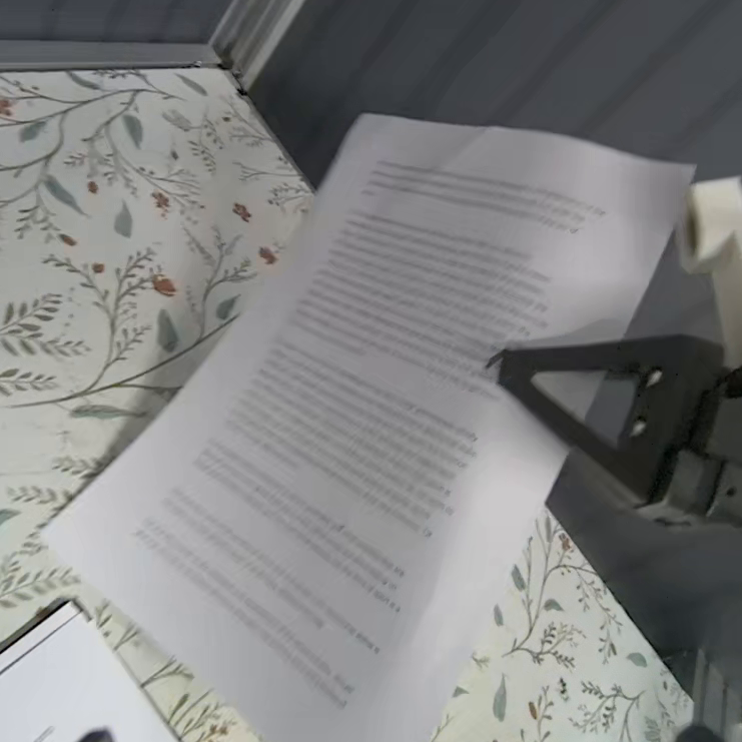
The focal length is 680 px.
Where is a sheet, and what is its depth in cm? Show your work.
Position in the image: (308, 521)
Edge pixels: (213, 685), (481, 128)
Size in the image = sqrt((481 - 213)^2 + (685 - 128)^2) = 618 px
True size ≈ 28.7 cm
Distance from the camera = focal length * true size / size in the image = 680 * 28.7 / 618 = 31.6 cm
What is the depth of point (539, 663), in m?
0.511
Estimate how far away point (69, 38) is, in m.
0.537
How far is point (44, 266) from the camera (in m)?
0.398
